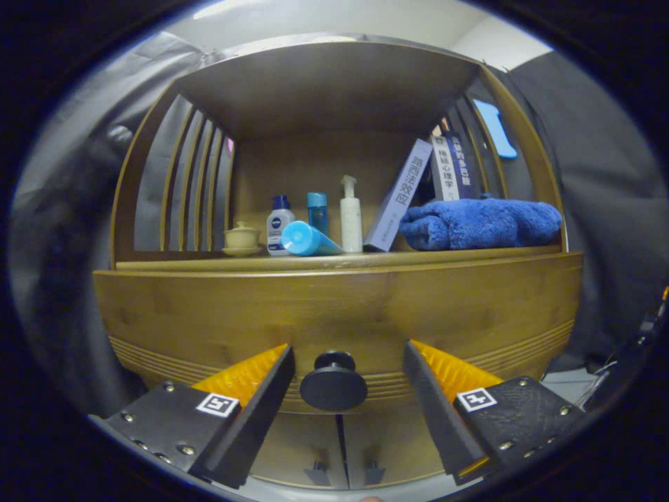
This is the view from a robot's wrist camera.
Which is nearest the camera out of the surface at <362, 203> and the surface at <434, 291>? -> surface at <434, 291>
Which has more distance from the camera: the surface at <280, 368> or the surface at <384, 408>? -> surface at <384, 408>
Distance of the surface at <441, 379> from the lens? (Unit: inches) -> 3.5
